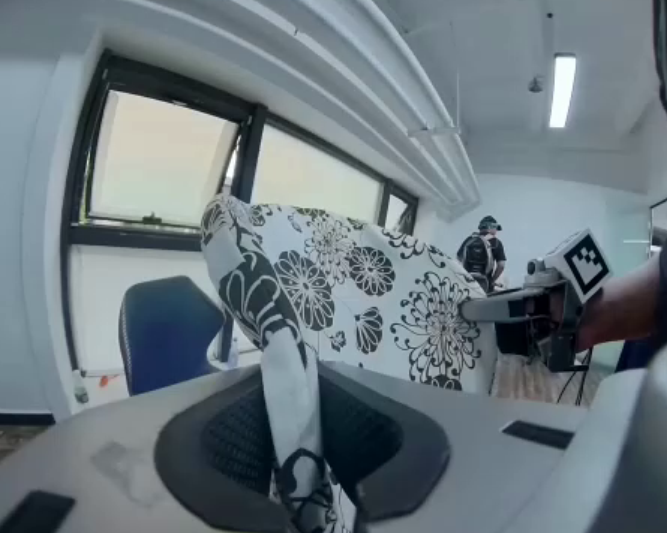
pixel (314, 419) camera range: 87 mm
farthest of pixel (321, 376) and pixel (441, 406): Pixel (321, 376)
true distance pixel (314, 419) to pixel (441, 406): 51 mm
